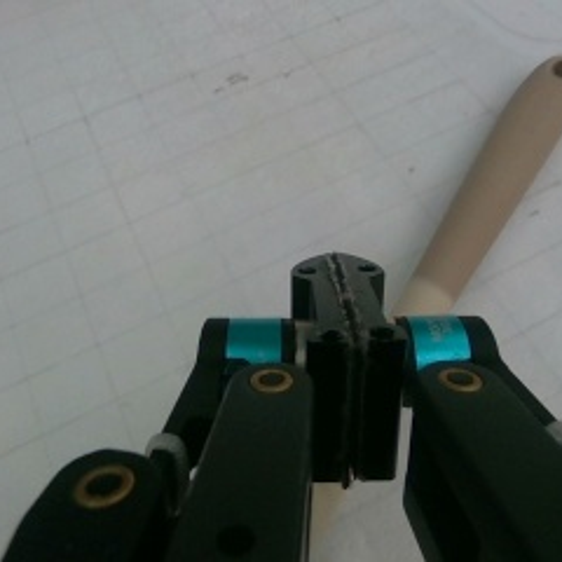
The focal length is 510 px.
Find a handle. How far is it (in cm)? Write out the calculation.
Location: (528, 132)
Endpoints: (466, 176), (514, 205)
Apparent size = sqrt((514 - 466)^2 + (205 - 176)^2) = 56 px
Real size: about 1.9 cm
Depth = focal length * real size / apparent size = 510 * 1.9 / 56 = 17.3 cm
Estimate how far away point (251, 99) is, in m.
0.21
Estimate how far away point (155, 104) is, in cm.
20.8
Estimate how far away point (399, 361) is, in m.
0.07
